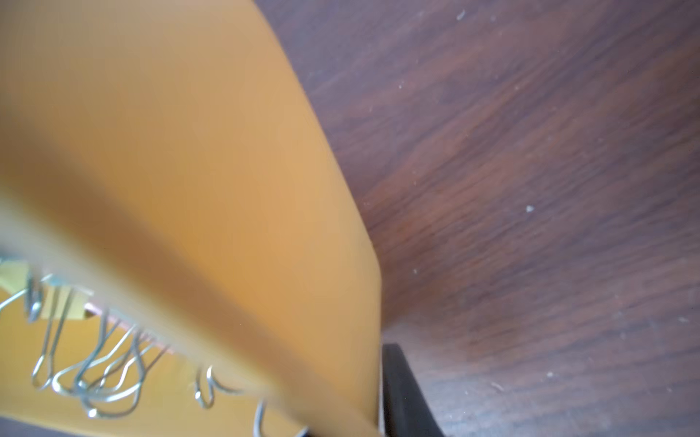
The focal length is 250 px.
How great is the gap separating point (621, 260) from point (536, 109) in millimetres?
66

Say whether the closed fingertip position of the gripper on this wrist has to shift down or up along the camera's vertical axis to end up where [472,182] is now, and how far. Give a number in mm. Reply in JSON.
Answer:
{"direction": "up", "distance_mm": 67}

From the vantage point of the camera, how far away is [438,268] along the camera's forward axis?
11.6cm

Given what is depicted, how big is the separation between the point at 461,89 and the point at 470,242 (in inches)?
2.70

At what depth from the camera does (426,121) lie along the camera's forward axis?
0.123 m

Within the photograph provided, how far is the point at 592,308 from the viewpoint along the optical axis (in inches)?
3.82

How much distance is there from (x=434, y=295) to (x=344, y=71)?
0.401 feet

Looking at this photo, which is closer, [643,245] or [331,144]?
[643,245]

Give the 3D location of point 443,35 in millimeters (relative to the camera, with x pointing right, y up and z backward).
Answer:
(42, 86, -123)

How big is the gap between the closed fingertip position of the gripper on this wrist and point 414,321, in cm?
3.5

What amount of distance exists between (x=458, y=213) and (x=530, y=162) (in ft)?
0.118

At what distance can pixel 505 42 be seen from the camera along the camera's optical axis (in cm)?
11.4

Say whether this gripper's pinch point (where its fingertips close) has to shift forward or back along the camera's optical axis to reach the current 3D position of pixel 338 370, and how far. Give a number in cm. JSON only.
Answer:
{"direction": "back", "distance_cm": 3.1}

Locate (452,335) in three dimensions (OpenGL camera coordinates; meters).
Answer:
(0.043, -0.049, -0.112)

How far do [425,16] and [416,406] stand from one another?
157mm

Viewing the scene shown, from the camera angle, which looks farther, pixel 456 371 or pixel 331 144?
pixel 331 144

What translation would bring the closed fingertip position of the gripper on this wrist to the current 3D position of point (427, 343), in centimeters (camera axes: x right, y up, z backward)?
(3.1, -0.3, -2.0)

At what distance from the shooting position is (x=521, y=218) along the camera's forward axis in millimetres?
107

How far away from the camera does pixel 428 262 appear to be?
0.118 metres

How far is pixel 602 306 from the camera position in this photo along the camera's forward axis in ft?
0.315

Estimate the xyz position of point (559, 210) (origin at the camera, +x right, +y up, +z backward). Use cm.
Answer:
(8.3, 0.4, -10.3)

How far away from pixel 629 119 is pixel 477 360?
11.1 cm

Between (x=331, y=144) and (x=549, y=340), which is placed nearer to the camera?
(x=549, y=340)

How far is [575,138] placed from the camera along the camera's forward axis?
0.103 metres

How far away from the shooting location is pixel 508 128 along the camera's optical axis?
0.364 ft
